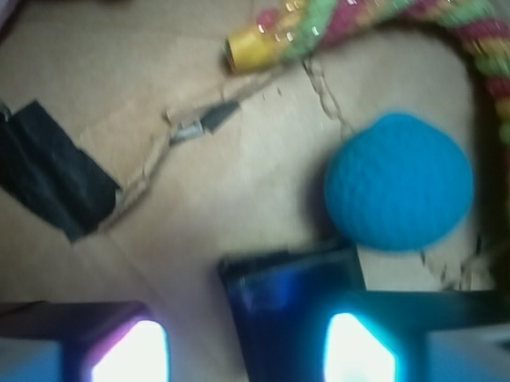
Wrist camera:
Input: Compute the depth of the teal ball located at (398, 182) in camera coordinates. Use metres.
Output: About 0.075 m
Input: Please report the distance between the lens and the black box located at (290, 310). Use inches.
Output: About 3.4 in
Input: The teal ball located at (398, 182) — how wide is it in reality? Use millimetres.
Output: About 40 mm
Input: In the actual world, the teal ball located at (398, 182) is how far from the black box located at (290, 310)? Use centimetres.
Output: About 4.6 cm
